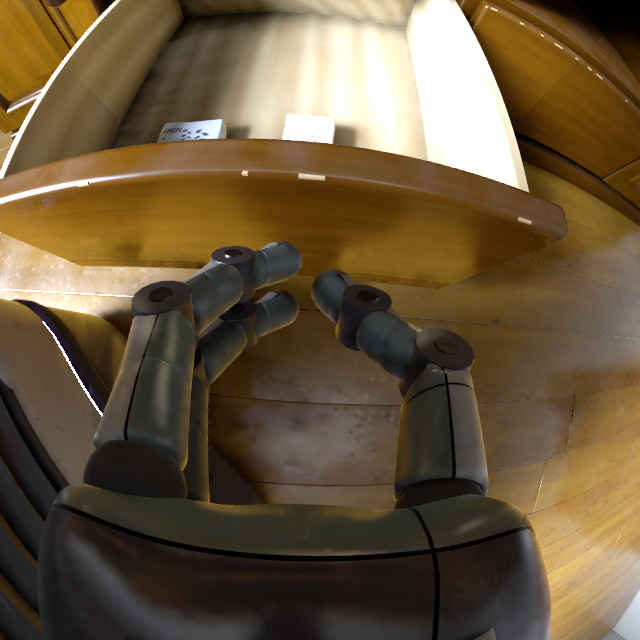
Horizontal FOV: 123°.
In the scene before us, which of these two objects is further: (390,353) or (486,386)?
(486,386)

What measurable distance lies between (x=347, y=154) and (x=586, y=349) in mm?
622

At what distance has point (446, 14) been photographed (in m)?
0.189

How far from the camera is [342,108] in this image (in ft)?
0.953

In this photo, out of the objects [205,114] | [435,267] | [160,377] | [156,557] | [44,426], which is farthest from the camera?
[205,114]

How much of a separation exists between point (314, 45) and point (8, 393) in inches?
20.26

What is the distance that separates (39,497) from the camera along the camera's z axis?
9.5 cm

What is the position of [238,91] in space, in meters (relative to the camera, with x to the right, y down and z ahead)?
(-0.100, -0.281, 0.282)

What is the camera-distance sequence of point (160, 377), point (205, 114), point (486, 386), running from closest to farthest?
point (160, 377) → point (205, 114) → point (486, 386)

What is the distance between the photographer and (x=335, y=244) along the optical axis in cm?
20.0

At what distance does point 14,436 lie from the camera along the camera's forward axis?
10.1 centimetres

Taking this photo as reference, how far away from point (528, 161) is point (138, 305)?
0.673 meters

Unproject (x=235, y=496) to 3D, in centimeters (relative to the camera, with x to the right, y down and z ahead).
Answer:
(-9.2, 19.2, 27.7)

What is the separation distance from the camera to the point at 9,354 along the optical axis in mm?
125

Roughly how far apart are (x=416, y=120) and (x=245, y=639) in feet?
1.362

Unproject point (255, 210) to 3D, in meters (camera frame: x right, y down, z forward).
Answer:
(-0.035, -0.059, 0.151)

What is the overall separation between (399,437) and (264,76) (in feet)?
1.356

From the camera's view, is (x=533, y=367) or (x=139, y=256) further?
(x=533, y=367)

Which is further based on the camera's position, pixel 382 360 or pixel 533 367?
pixel 533 367

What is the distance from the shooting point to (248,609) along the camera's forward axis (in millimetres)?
18

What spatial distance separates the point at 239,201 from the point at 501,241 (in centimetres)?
15.5

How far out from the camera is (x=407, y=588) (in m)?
0.021

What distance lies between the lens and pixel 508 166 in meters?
0.158
